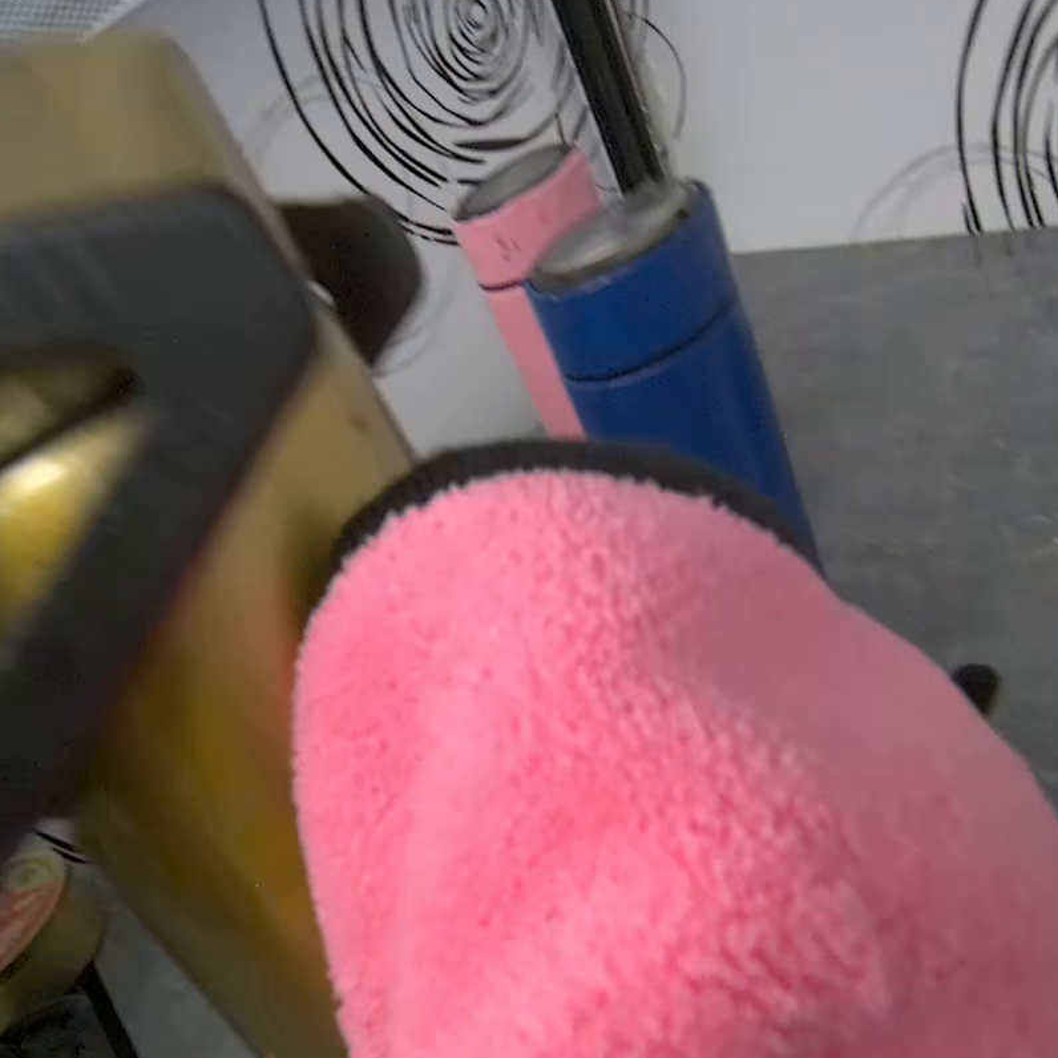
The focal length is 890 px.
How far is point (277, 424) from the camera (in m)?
0.078
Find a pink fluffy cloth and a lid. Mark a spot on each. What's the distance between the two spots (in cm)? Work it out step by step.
Pink fluffy cloth: at (733, 965), depth ~ 5.8 cm
Lid: at (626, 229), depth ~ 27.5 cm
Difference in the image plane ~ 14.2 cm
Depth difference = 27.5 - 5.8 = 21.7 cm
Total distance = sqrt(difference in the image plane**2 + depth difference**2) = sqrt(14.2**2 + 21.7**2) = 25.9 cm
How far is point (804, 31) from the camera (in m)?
0.657
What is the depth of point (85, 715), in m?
0.082
